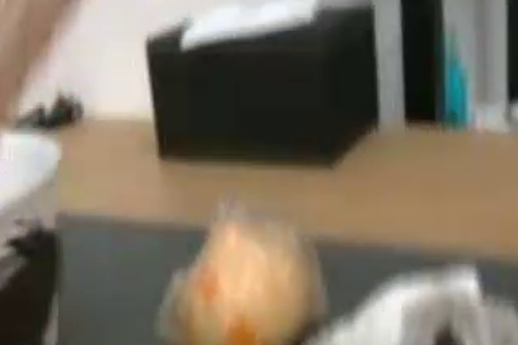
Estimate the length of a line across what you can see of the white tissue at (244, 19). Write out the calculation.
True size ≈ 13.4 cm
Endpoints: (182, 32), (317, 5)
Apparent size = √((317 − 182)² + (32 − 5)²) = 138 px
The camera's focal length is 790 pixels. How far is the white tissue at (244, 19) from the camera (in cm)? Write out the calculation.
Distance = focal length × true size / apparent size = 790 × 13.4 / 138 = 76.7 cm
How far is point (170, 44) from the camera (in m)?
0.785
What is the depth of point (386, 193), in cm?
66.9
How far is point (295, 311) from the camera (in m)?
0.448
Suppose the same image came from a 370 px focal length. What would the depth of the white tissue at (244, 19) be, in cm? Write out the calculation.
Distance = focal length × true size / apparent size = 370 × 13.4 / 138 = 35.9 cm
